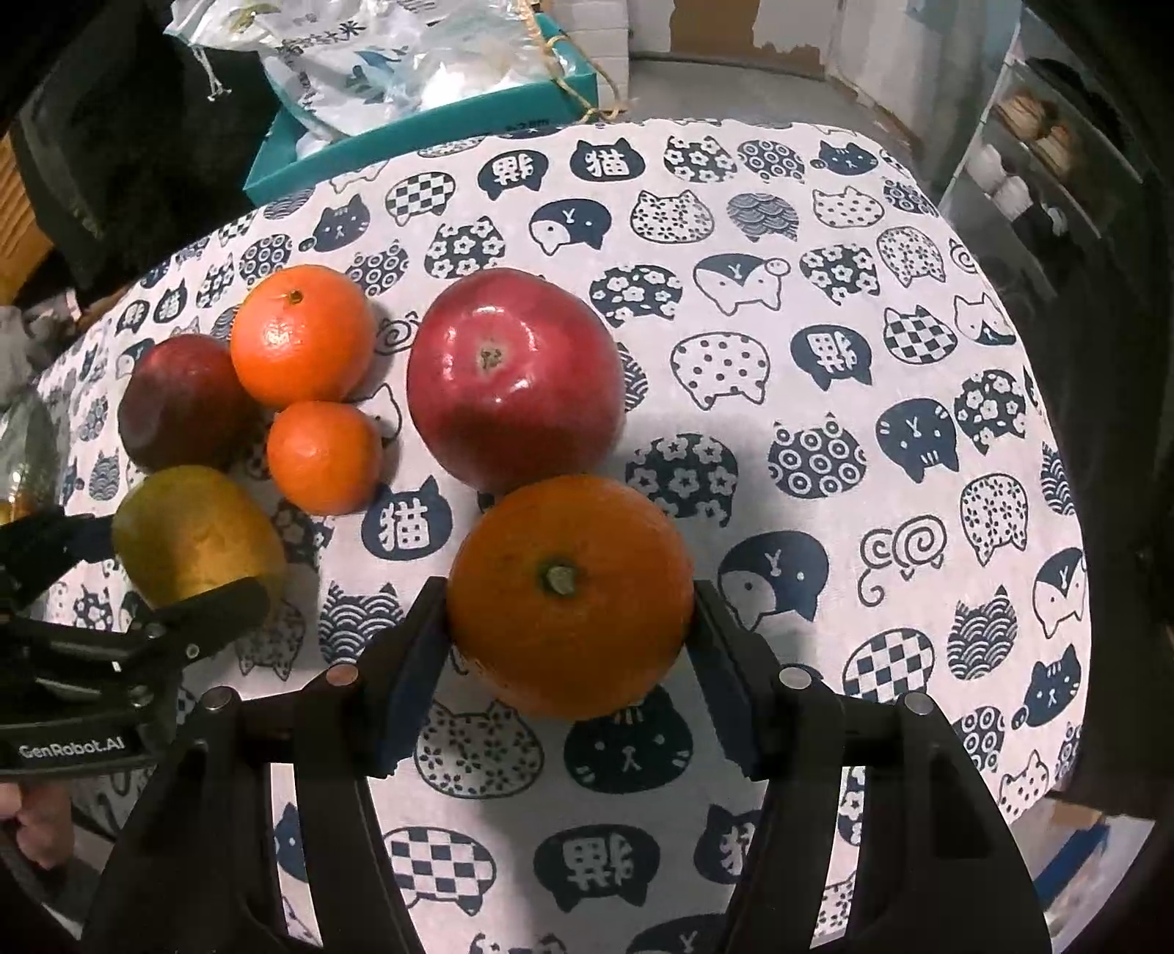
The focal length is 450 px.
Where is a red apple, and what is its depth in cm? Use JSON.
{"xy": [513, 374], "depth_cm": 11.8}
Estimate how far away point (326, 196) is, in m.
0.209
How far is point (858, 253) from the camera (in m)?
0.170
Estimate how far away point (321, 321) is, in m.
0.147
